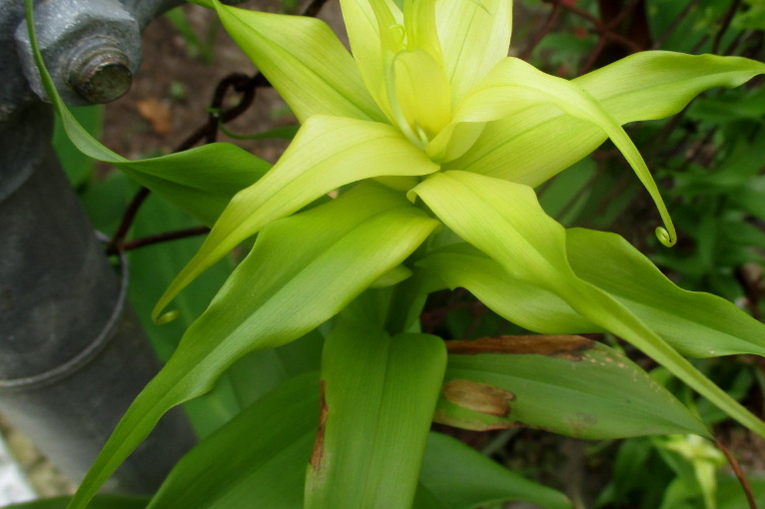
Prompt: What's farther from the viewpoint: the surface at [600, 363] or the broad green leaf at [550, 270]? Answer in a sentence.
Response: The surface at [600, 363] lies farther out.

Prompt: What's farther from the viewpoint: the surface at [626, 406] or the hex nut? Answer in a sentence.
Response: The surface at [626, 406] lies farther out.

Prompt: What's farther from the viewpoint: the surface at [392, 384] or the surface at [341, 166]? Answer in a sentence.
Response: The surface at [392, 384] lies farther out.

